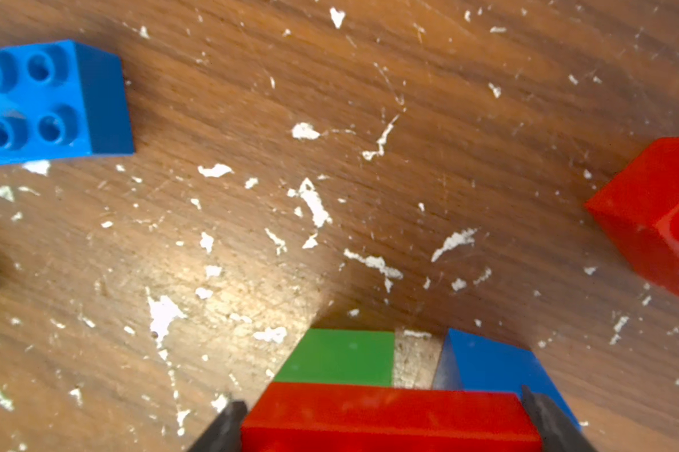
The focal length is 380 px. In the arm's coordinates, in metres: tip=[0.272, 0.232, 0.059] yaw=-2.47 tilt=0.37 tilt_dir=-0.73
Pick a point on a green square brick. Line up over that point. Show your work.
Green square brick: pixel (351, 358)
Spot straight below the gripper: (377, 424)
Offset right in the picture ≈ -0.009 m
Offset up in the picture ≈ 0.006 m
Picture right, in the arm's axes = (cos(yaw), sin(yaw)) = (cos(-2.47), sin(-2.47)) = (-0.783, -0.622)
Picture up, in the arm's axes = (-sin(yaw), cos(yaw)) = (0.622, -0.783)
Move = offset right × picture right + offset up × picture up = -0.009 × (-0.783, -0.622) + 0.006 × (0.622, -0.783) = (0.011, 0.001) m
Goal = tip + move = (0.272, 0.232) + (0.011, 0.001) = (0.283, 0.233) m
Distance to move = √(0.011² + 0.001²) = 0.011 m
Lined up before moving (within 0.02 m)? 0.011 < 0.02, so yes
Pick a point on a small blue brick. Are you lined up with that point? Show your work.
Small blue brick: pixel (20, 104)
Spot straight below the gripper: (377, 424)
Offset right in the picture ≈ -0.109 m
Offset up in the picture ≈ 0.075 m
Picture right, in the arm's axes = (cos(yaw), sin(yaw)) = (cos(-2.47), sin(-2.47)) = (-0.783, -0.622)
Picture up, in the arm's axes = (-sin(yaw), cos(yaw)) = (0.622, -0.783)
Move = offset right × picture right + offset up × picture up = -0.109 × (-0.783, -0.622) + 0.075 × (0.622, -0.783) = (0.132, 0.009) m
Goal = tip + move = (0.272, 0.232) + (0.132, 0.009) = (0.404, 0.241) m
Distance to move = √(0.132² + 0.009²) = 0.132 m
Lined up (within 0.02 m)? 0.132 ≥ 0.02, so no
